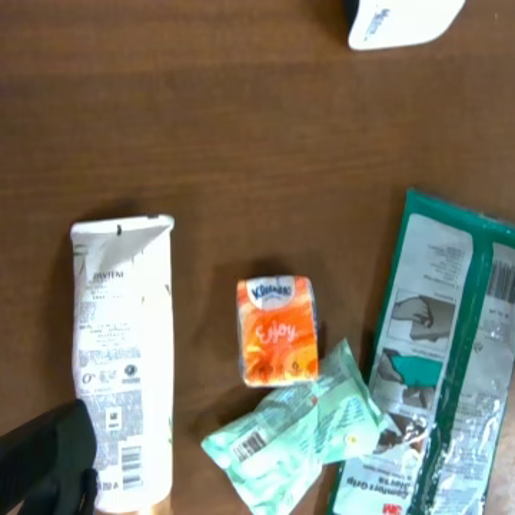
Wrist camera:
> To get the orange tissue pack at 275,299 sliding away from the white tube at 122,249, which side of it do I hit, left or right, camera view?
left
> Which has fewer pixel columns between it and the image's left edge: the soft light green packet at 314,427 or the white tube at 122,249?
the white tube
